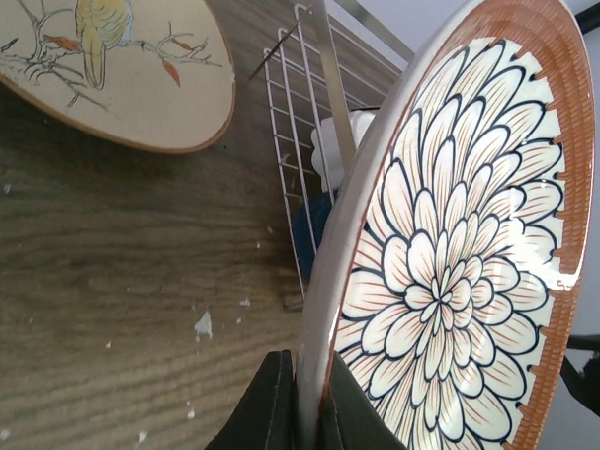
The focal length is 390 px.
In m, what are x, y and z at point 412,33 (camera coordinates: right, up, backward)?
(0.195, 0.331, -0.670)

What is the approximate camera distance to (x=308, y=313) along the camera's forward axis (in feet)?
0.24

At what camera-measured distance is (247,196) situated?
0.35 meters

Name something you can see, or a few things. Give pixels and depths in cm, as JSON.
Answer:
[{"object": "plate", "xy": [456, 269], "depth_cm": 17.1}, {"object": "bird", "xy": [101, 24], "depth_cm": 27.5}]

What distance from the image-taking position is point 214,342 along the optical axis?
0.911ft

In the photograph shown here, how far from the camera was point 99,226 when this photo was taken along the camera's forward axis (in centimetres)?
24.3

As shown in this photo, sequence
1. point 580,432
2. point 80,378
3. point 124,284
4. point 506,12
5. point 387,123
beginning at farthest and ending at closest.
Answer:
point 580,432 → point 124,284 → point 80,378 → point 506,12 → point 387,123

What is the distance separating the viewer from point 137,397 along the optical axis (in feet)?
0.75

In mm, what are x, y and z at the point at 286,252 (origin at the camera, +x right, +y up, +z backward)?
(-13, -26, -363)

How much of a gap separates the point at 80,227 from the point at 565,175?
0.877 ft

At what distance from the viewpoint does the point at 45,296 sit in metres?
0.21

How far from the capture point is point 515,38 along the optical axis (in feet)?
0.46

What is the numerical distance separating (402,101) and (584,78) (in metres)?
0.13

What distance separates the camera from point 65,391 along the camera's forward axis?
20.3 centimetres

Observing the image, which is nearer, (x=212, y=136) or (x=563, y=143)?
(x=563, y=143)

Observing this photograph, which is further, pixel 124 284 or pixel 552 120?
pixel 124 284

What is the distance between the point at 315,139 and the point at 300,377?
36.7 cm

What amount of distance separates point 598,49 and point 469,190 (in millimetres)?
759
